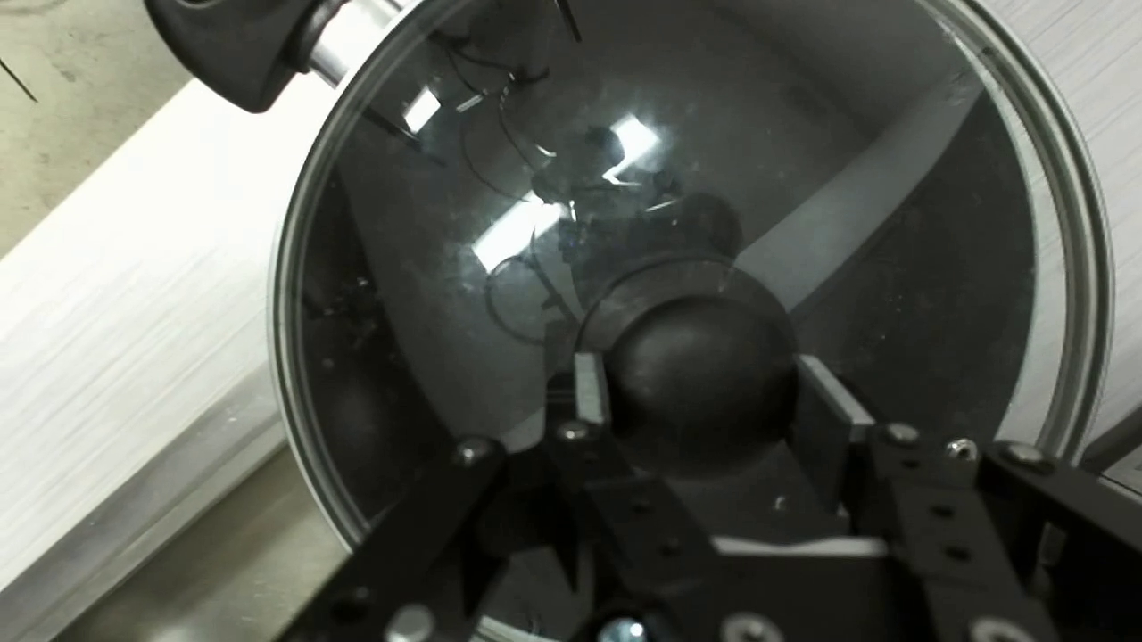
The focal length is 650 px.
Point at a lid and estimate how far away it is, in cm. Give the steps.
Position in the image: (771, 157)
Edges: (278, 273), (1105, 260)
Span in pixels = √((1105 - 278)² + (273 - 260)²) = 827 px
Actual span ≈ 24.3 cm
Distance from the camera = focal length · actual span / span in pixels = 650 · 24.3 / 827 = 19.1 cm
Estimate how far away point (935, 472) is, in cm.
11.1
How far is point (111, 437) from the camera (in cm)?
30.7
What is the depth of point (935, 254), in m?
0.193
